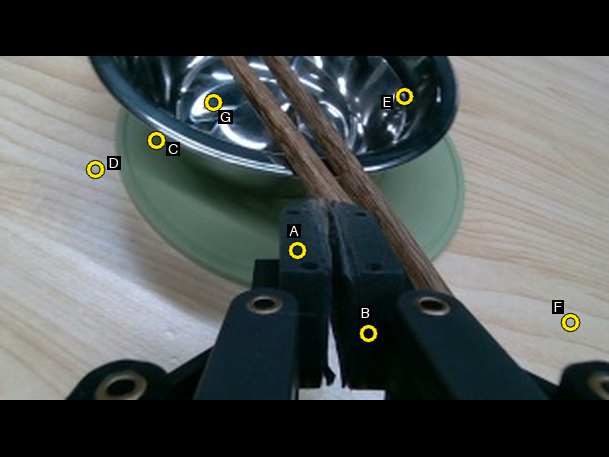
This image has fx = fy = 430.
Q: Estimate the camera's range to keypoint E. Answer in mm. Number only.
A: 182
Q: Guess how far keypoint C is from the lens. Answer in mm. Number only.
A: 178
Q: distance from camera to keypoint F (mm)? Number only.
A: 180
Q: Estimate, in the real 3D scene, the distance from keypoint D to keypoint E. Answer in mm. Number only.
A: 131
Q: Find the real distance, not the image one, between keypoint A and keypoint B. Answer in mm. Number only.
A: 21
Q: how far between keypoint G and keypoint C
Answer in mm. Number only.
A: 29
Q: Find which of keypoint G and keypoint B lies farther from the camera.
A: keypoint G
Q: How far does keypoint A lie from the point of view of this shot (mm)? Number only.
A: 85
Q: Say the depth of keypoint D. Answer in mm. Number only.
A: 169
